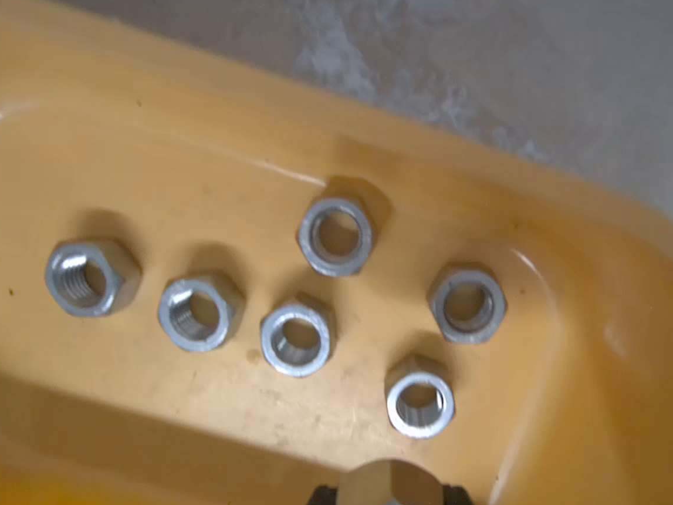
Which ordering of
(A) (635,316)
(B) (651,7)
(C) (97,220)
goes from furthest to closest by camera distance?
(C) (97,220) → (B) (651,7) → (A) (635,316)

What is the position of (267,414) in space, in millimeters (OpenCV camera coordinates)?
(-26, 60, 157)

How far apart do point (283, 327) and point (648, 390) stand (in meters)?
0.11

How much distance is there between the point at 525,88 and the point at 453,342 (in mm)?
84

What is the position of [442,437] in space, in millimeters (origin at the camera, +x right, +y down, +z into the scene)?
(42, 68, 148)

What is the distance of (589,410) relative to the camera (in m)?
0.11

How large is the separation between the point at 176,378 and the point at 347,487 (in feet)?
0.32

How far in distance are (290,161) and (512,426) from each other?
4.86 inches

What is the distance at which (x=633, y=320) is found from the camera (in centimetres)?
9.1

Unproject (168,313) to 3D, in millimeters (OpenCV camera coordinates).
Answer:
(-55, 20, 141)

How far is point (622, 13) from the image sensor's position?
0.12m

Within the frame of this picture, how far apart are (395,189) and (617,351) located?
0.08 metres

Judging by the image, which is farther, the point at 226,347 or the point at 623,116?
the point at 226,347

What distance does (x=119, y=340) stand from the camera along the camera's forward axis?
16.0cm

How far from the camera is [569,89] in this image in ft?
0.41

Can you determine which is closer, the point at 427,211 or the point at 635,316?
the point at 635,316

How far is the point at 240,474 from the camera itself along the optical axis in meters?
0.16

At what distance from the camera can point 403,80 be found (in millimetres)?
133

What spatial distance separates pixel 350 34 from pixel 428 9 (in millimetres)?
26

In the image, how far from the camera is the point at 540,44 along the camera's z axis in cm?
12.5

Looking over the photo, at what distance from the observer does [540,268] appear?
5.13 inches

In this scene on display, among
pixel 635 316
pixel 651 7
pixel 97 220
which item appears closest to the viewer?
pixel 635 316
